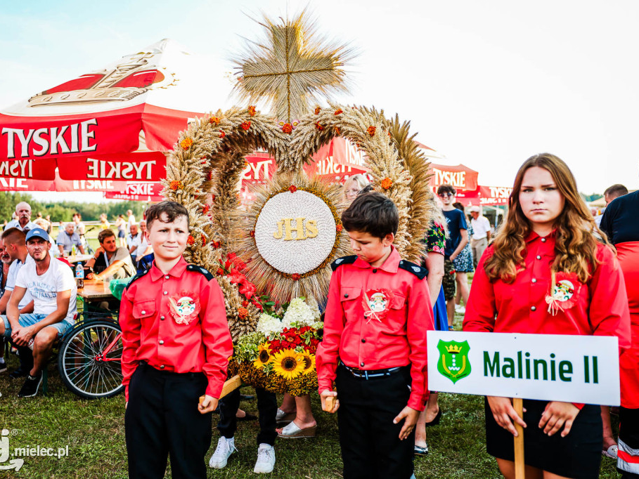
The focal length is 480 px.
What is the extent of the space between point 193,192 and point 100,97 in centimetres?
215

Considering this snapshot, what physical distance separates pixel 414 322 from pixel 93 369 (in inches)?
144

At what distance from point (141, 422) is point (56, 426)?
7.02 feet

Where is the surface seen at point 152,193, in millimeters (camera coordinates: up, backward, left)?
(944, -9736, 3431)

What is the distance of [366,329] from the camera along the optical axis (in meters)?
2.08

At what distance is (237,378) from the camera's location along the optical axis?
2.76 metres

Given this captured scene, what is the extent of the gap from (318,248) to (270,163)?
2832 mm

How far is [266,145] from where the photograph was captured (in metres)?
3.15

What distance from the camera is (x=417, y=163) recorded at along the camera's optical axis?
2.77m

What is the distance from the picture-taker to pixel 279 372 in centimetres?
269

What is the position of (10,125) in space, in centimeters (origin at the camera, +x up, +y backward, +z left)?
(96, -395, 259)

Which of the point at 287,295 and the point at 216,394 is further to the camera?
the point at 287,295

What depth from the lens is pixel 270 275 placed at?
299 cm

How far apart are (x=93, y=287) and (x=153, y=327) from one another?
147 inches

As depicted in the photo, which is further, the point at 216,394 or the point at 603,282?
the point at 216,394

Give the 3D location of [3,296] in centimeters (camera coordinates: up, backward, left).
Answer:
(-59, -489, 327)

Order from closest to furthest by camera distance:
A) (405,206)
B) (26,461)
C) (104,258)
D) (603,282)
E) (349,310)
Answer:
1. (603,282)
2. (349,310)
3. (405,206)
4. (26,461)
5. (104,258)

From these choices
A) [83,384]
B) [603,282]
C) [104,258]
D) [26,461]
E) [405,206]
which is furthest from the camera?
[104,258]

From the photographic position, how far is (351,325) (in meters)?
2.12

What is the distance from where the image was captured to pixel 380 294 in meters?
2.10

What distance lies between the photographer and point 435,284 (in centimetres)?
316

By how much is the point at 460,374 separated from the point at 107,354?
386 centimetres

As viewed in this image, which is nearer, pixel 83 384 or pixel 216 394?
pixel 216 394
